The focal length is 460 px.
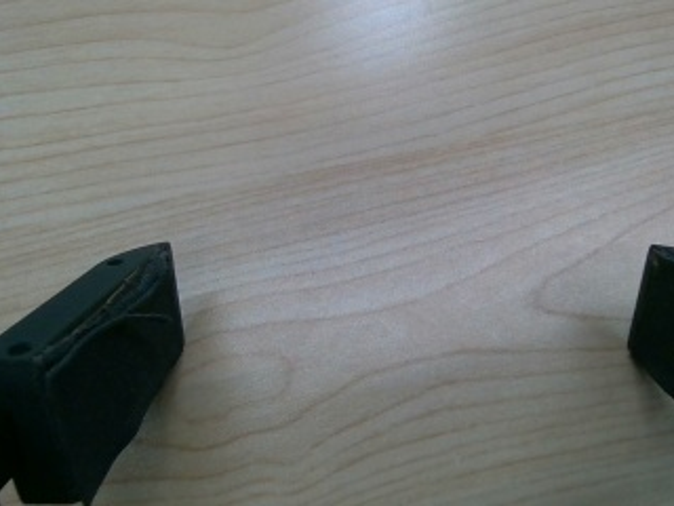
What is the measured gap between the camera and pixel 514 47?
12.7cm

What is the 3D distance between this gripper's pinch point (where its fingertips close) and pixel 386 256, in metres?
0.012

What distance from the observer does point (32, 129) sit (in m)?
0.121

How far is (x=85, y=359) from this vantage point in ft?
0.203

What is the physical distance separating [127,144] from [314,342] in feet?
0.233

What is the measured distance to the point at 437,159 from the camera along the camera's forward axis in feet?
0.368

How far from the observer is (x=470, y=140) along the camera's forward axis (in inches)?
4.50

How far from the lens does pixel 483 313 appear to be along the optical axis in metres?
0.096

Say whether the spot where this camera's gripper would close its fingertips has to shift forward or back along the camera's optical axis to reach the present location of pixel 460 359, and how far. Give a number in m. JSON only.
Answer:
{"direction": "back", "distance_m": 0.020}

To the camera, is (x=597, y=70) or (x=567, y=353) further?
(x=597, y=70)

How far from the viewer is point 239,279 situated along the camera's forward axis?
0.333 feet

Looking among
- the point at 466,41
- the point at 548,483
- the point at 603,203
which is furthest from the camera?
the point at 466,41

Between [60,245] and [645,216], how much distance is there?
0.136 metres

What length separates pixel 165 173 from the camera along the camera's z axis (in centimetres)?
11.4

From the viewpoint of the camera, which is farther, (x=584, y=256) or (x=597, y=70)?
(x=597, y=70)

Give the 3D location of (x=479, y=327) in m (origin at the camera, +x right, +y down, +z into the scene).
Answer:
(0.030, 0.016, 0.095)

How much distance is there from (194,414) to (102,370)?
3.0 cm

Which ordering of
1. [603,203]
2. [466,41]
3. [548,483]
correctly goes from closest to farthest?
[548,483], [603,203], [466,41]

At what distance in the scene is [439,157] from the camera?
0.112 metres

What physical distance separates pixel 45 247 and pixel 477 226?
0.326ft

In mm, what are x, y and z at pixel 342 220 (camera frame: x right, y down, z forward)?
(1, -8, 106)

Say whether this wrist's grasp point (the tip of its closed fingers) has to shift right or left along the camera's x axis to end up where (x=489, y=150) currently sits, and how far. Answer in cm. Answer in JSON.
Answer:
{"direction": "right", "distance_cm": 2.3}

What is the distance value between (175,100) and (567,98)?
105 millimetres

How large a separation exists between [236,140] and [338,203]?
0.032 metres

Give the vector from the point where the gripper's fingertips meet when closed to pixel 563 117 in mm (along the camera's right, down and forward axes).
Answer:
(44, -42, 4)

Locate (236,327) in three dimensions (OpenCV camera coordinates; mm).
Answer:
(-21, 16, 97)

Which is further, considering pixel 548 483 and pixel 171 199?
pixel 171 199
